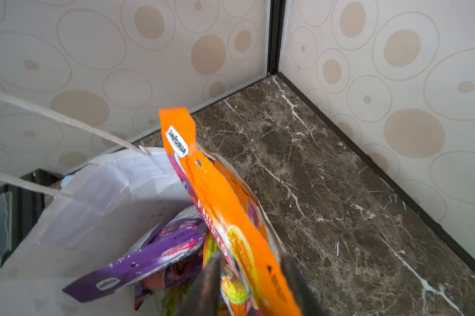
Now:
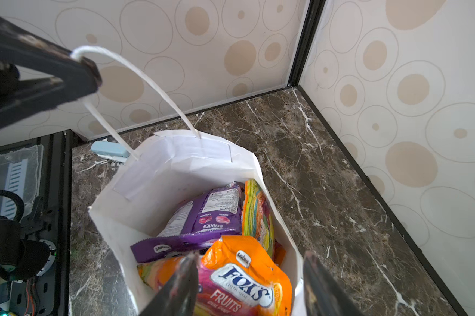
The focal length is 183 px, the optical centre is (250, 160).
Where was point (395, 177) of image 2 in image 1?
[398, 150]
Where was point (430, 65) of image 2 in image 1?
[417, 16]
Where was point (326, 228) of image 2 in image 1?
[331, 222]
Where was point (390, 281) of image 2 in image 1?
[412, 268]
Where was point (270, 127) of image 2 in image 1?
[254, 122]
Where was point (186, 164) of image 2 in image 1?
[150, 188]
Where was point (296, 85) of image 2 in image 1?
[276, 72]
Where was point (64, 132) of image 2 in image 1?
[33, 173]
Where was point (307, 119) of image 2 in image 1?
[293, 106]
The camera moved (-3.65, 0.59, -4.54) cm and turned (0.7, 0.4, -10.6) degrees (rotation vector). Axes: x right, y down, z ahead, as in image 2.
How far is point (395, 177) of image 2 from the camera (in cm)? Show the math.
Match in image 1: (398, 150)
Lens distortion: small
With the camera's turn undone = (398, 150) rotated by (-0.7, -0.4, 10.6) degrees = (395, 179)
Shift in y = 179 - 177 = 2 px, too small to triangulate
Depth by eye ~ 46.3 cm
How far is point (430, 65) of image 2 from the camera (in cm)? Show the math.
Match in image 1: (417, 16)
Lens distortion: small, but non-square pixels can throw off triangulation
Depth by eye ~ 33.7 cm
